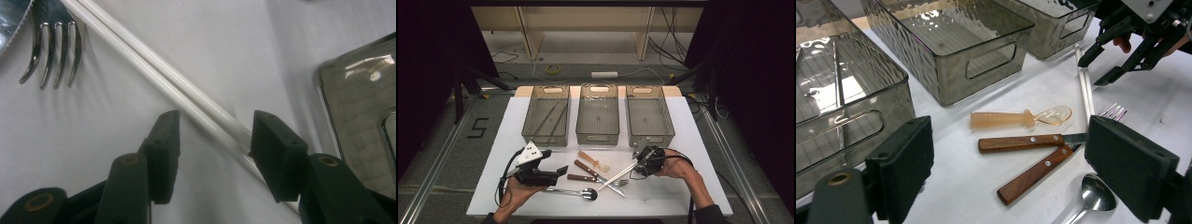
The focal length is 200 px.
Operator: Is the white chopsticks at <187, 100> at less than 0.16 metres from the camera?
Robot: Yes
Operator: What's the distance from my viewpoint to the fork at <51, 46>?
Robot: 0.103 metres
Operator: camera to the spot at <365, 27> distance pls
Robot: 0.142 metres
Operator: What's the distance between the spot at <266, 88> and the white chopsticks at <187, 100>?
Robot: 0.050 metres
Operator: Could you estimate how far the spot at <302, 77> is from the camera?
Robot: 0.131 metres
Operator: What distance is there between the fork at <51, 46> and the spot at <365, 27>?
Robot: 0.199 metres
